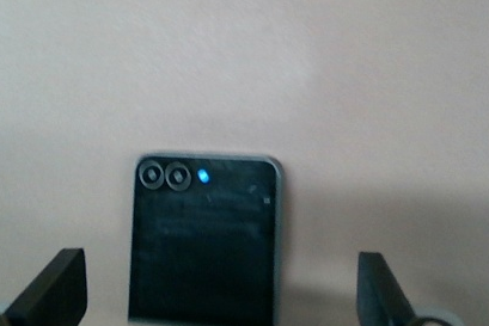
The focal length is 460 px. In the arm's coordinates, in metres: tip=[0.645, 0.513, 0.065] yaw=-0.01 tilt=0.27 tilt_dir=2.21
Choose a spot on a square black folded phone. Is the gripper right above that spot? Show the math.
Square black folded phone: pixel (203, 243)
Going straight down, the gripper lands at: (251, 233)
Offset right in the picture ≈ -0.023 m
Offset up in the picture ≈ -0.004 m
Picture right, in the arm's axes = (cos(yaw), sin(yaw)) = (cos(-0.01), sin(-0.01)) = (1.000, -0.010)
Picture up, in the arm's axes = (-sin(yaw), cos(yaw)) = (0.010, 1.000)
Move = offset right × picture right + offset up × picture up = -0.023 × (1.000, -0.010) + (-0.004) × (0.010, 1.000) = (-0.023, -0.004) m
New position = tip + move = (0.645, 0.513) + (-0.023, -0.004) = (0.622, 0.509) m
Distance to move = √((-0.023)² + (-0.004)²) = 0.023 m
Lined up (within 0.02 m)? 0.023 ≥ 0.02, so no
